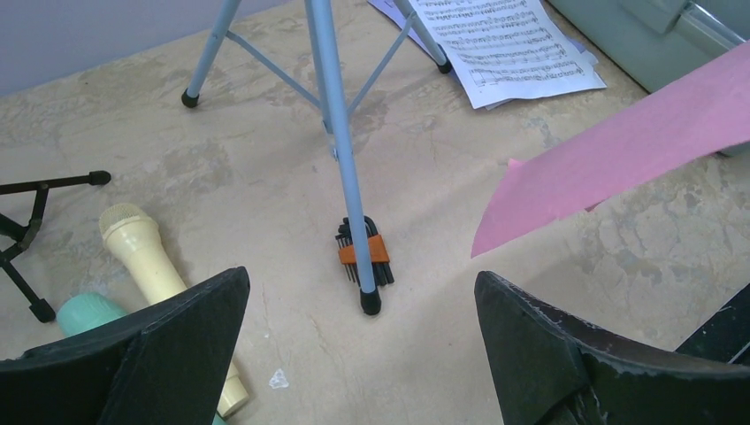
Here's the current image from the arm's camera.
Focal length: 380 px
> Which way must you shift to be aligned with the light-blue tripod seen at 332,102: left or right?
left
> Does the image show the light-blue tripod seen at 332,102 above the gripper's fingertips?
yes
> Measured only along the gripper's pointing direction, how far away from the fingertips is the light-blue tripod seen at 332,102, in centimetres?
17.6 centimetres
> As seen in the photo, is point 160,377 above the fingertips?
no
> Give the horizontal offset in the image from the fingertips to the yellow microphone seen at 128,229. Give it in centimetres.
left by 23.5 centimetres
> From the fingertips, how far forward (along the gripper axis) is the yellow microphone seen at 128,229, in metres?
0.151 metres
